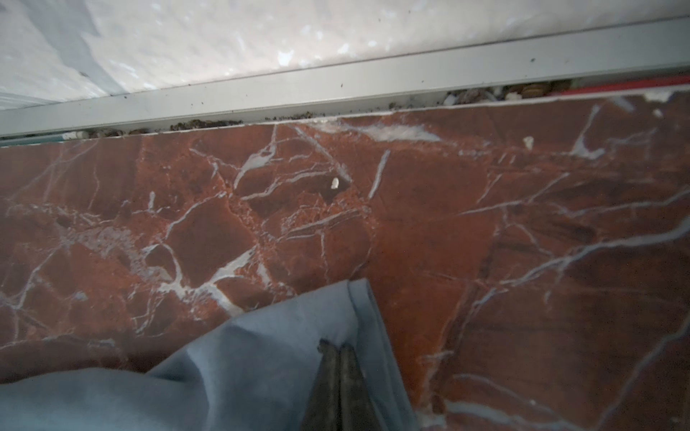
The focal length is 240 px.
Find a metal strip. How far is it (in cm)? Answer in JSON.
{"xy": [480, 72], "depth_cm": 12.4}
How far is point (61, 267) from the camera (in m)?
0.142
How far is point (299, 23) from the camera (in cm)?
12.2
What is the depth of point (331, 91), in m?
0.140
